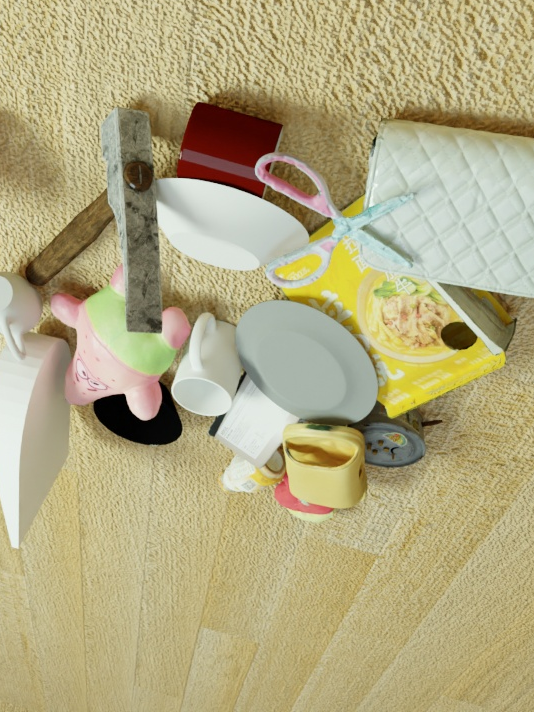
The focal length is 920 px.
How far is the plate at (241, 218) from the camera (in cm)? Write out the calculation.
Edge pixels: (156, 204), (308, 242)
True size ~ 15.6 cm
Size in the image = sqrt((308 - 156)**2 + (242 - 204)**2) = 157 px
Depth = focal length * true size / size in the image = 920 * 15.6 / 157 = 91.4 cm
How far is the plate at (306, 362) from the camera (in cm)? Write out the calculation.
Edge pixels: (243, 313), (368, 413)
True size ~ 18.0 cm
Size in the image = sqrt((368 - 243)**2 + (413 - 313)**2) = 160 px
Depth = focal length * true size / size in the image = 920 * 18.0 / 160 = 103.5 cm
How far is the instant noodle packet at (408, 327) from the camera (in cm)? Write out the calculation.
Edge pixels: (339, 243), (463, 385)
True size ~ 19.9 cm
Size in the image = sqrt((463 - 339)**2 + (385 - 243)**2) = 189 px
Depth = focal length * true size / size in the image = 920 * 19.9 / 189 = 96.9 cm
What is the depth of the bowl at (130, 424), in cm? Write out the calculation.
Edge pixels: (100, 422), (174, 401)
True size ~ 10.3 cm
Size in the image = sqrt((174 - 100)**2 + (422 - 401)**2) = 77 px
Depth = focal length * true size / size in the image = 920 * 10.3 / 77 = 123.1 cm
